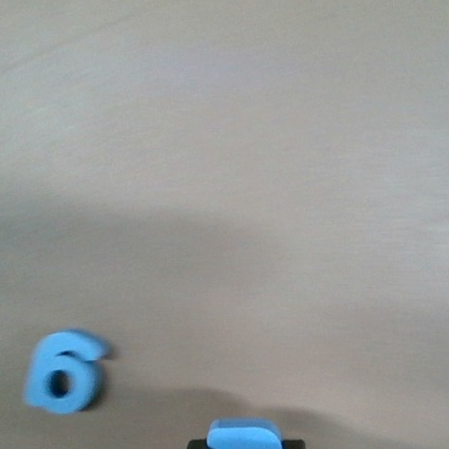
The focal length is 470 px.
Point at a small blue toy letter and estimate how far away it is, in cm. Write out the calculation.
Pixel: (65, 374)
Endpoints: (55, 413), (77, 329)
Size in the image = √((77 − 55)² + (413 − 329)²) = 87 px
Physical size ≈ 3.4 cm
Distance from the camera = focal length × physical size / size in the image = 470 × 3.4 / 87 = 18.4 cm
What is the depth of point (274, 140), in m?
0.173
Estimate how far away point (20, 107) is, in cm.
17.1
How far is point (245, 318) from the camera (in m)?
0.182
